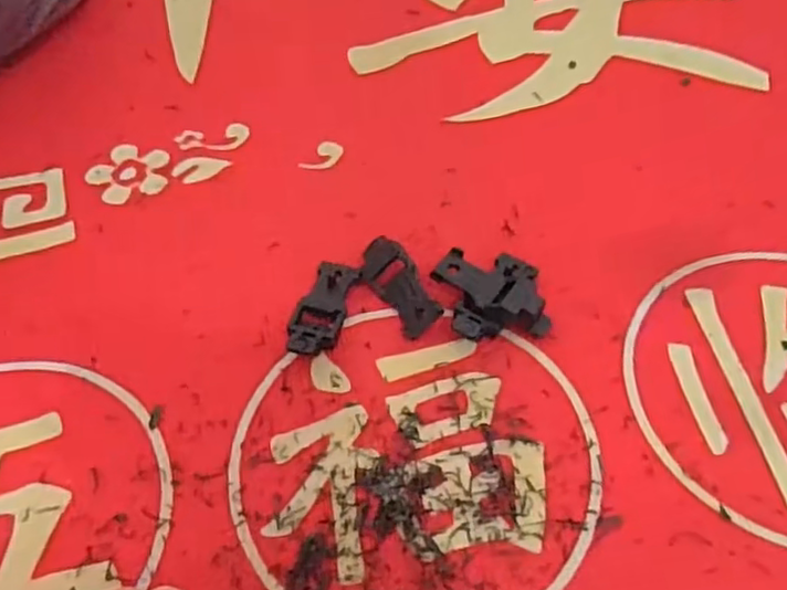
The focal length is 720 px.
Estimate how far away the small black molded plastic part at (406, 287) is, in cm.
32.6
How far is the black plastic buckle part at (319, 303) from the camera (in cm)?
31.8
